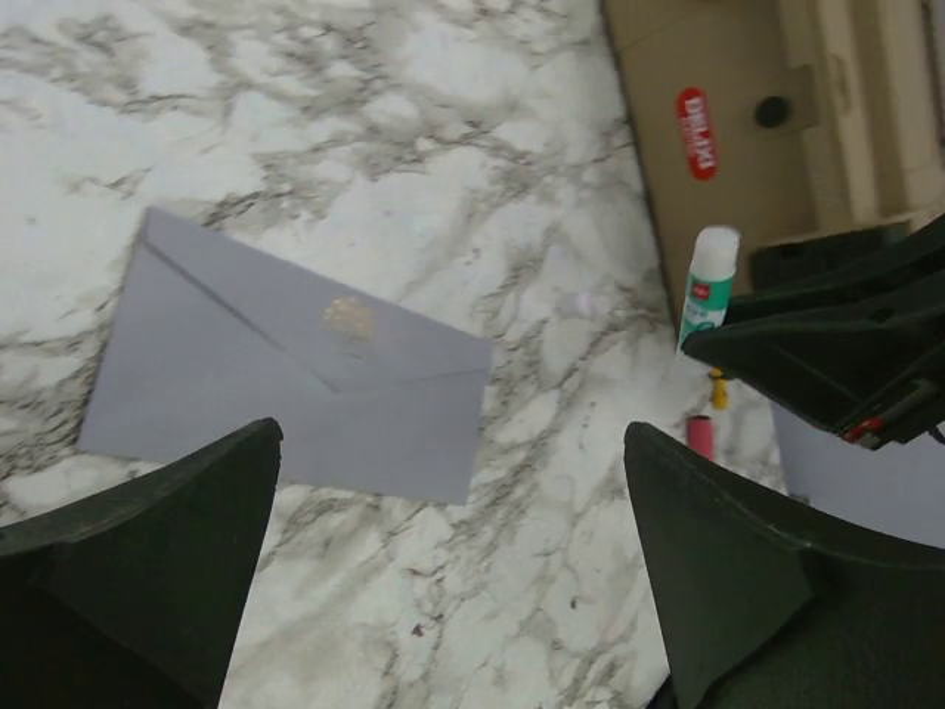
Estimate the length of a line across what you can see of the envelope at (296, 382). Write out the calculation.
Physical size ≈ 21.9 cm
Edges: (112, 327), (477, 437)
Size in pixels = √((477 − 112)² + (437 − 327)²) = 381 px
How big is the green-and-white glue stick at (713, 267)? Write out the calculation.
Physical size ≈ 4.8 cm
Edges: (702, 328), (721, 226)
Size in pixels = √((721 − 702)² + (328 − 226)²) = 104 px
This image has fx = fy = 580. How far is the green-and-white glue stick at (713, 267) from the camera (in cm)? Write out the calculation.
Depth = focal length × physical size / size in pixels = 580 × 4.8 / 104 = 26.8 cm
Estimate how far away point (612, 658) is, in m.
0.48
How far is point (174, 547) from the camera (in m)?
0.10
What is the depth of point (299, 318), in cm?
30.6
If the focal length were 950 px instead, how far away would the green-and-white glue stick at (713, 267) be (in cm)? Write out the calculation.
Depth = focal length × physical size / size in pixels = 950 × 4.8 / 104 = 43.8 cm
